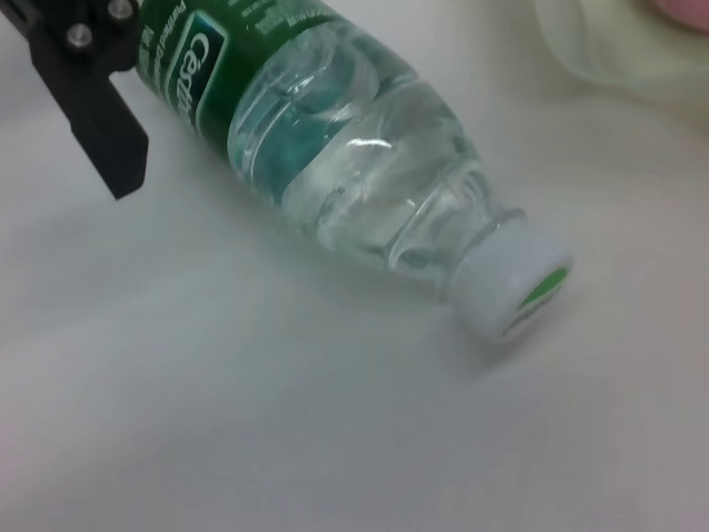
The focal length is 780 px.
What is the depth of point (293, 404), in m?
0.233
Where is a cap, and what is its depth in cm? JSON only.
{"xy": [504, 282], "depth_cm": 19.6}
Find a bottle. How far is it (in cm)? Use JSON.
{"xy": [317, 114], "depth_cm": 21.6}
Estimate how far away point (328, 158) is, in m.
0.214
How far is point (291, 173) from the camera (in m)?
0.220
